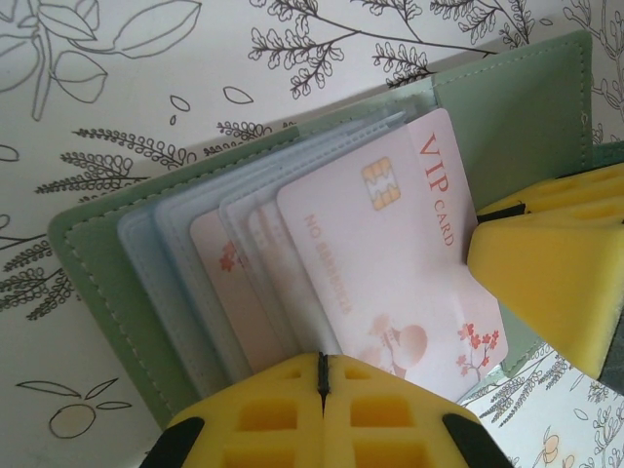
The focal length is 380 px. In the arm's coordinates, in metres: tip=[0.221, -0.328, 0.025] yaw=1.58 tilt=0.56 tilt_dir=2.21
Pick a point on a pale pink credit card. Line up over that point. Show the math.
Pale pink credit card: pixel (382, 219)
Spot straight below the gripper: (300, 353)
Offset right in the image ≈ 0.017 m
Offset up in the image ≈ 0.037 m
Image right, in the arm's axes = (cos(yaw), sin(yaw)) = (cos(1.58), sin(1.58)) = (-0.009, 1.000)
Image up, in the arm's axes = (-sin(yaw), cos(yaw)) = (-1.000, -0.009)
Move = offset right * image right + offset up * image up = 0.017 * (-0.009, 1.000) + 0.037 * (-1.000, -0.009) = (-0.037, 0.017) m
New position = tip + move = (0.221, -0.328) + (-0.037, 0.017) = (0.184, -0.311) m
Distance to move = sqrt((-0.037)^2 + 0.017^2) = 0.041 m
Lined up to begin with (within 0.02 m)? 0.041 >= 0.02, so no
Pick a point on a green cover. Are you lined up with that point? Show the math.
Green cover: pixel (517, 104)
Spot straight below the gripper: (300, 353)
Offset right in the image ≈ 0.076 m
Offset up in the image ≈ 0.071 m
Image right, in the arm's axes = (cos(yaw), sin(yaw)) = (cos(1.58), sin(1.58)) = (-0.009, 1.000)
Image up, in the arm's axes = (-sin(yaw), cos(yaw)) = (-1.000, -0.009)
Move = offset right * image right + offset up * image up = 0.076 * (-0.009, 1.000) + 0.071 * (-1.000, -0.009) = (-0.072, 0.075) m
New position = tip + move = (0.221, -0.328) + (-0.072, 0.075) = (0.149, -0.253) m
Distance to move = sqrt((-0.072)^2 + 0.075^2) = 0.104 m
Lined up (within 0.02 m)? 0.104 >= 0.02, so no
